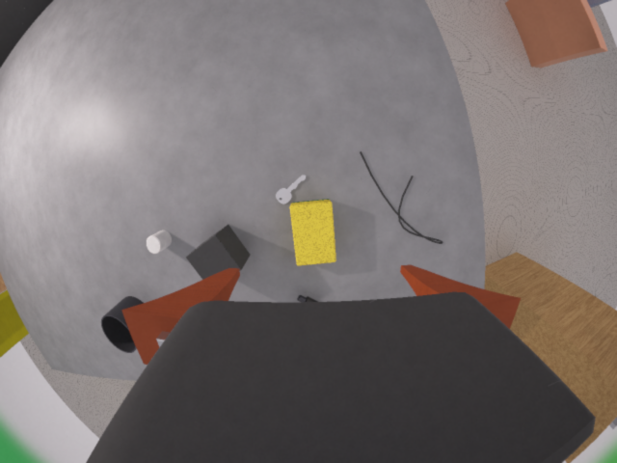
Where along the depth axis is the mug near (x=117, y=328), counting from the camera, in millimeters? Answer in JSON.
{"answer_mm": 395}
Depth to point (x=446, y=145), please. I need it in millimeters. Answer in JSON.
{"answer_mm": 349}
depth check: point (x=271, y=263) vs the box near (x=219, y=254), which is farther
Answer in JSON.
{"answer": "point (x=271, y=263)"}
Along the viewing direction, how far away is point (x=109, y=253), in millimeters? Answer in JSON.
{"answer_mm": 393}
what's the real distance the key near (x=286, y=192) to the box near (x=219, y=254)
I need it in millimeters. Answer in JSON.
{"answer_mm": 132}
